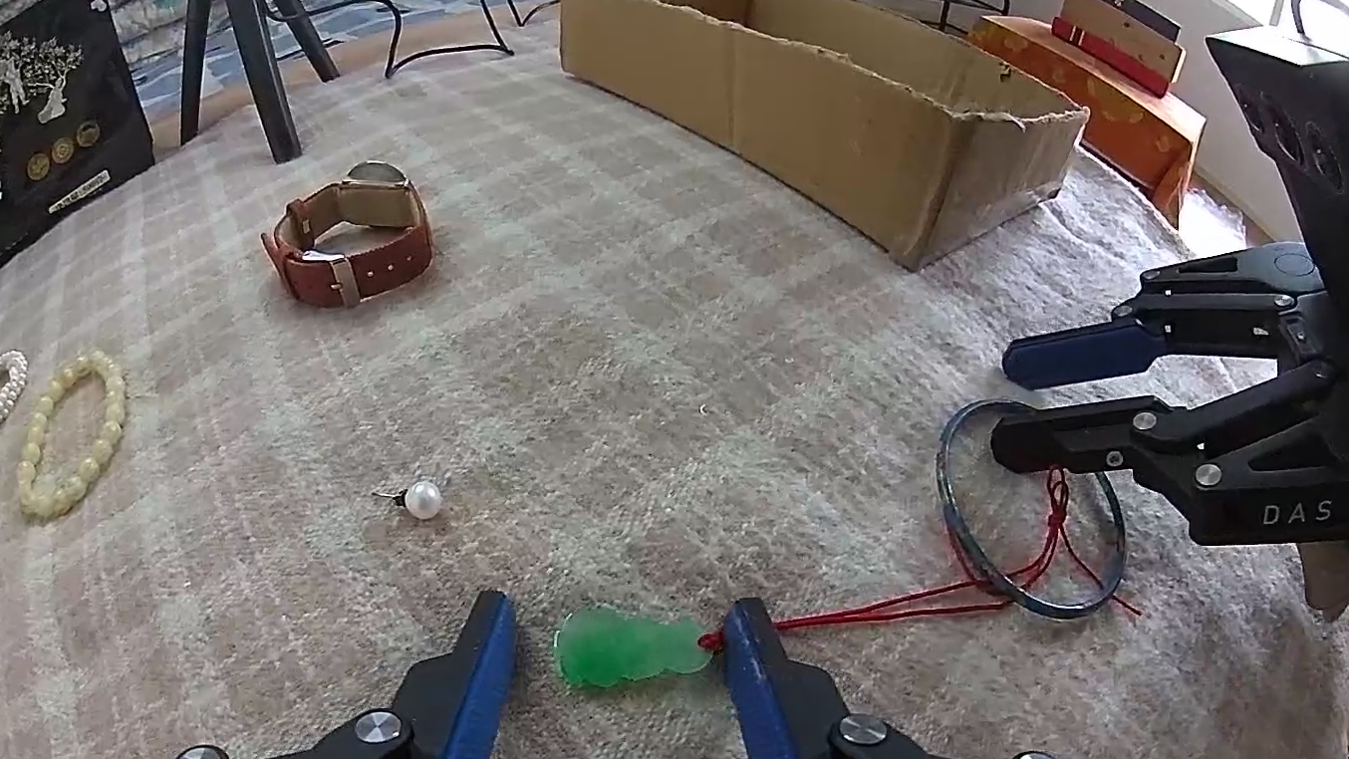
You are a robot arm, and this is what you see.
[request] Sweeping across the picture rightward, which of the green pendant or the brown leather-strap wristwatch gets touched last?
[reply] The green pendant
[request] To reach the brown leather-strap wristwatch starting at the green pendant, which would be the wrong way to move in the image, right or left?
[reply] Right
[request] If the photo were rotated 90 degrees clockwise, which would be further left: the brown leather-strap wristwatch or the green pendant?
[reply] The green pendant
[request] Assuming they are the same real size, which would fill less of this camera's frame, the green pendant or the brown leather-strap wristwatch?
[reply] The brown leather-strap wristwatch
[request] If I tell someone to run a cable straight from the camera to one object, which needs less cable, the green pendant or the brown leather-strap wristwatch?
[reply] The green pendant
